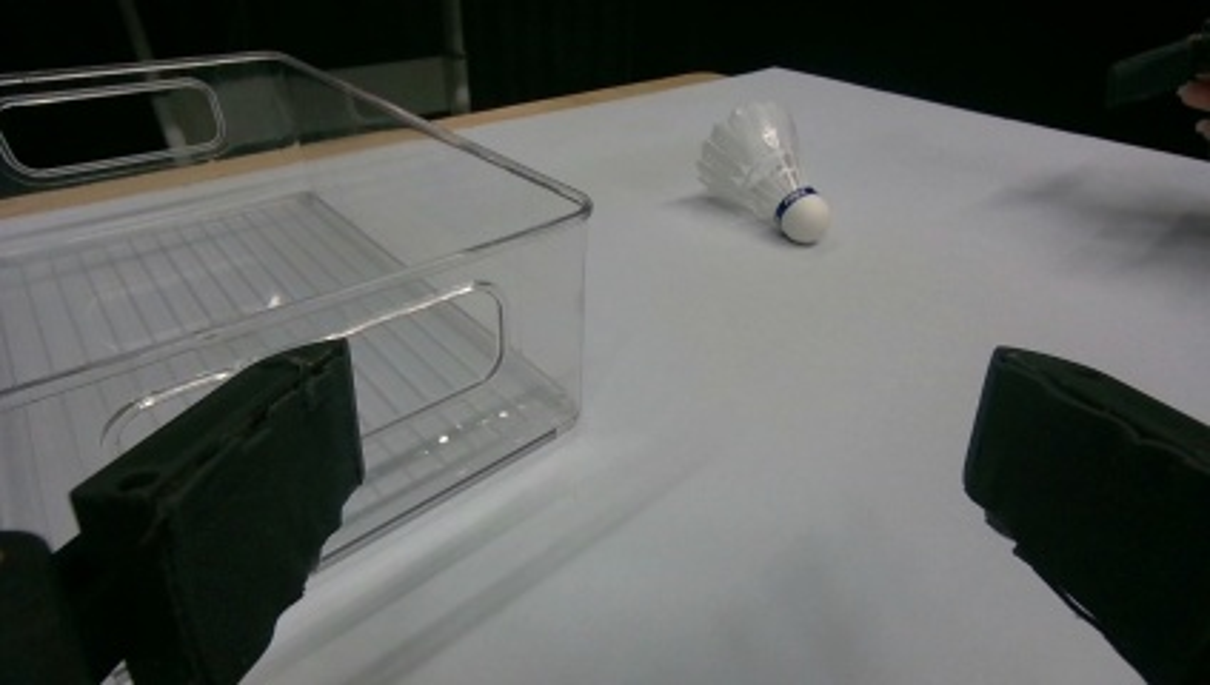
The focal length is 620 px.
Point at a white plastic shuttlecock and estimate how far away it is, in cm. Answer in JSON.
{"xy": [749, 172], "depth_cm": 34.2}
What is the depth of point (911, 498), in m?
0.193
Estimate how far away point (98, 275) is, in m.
0.278
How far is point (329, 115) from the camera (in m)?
0.291
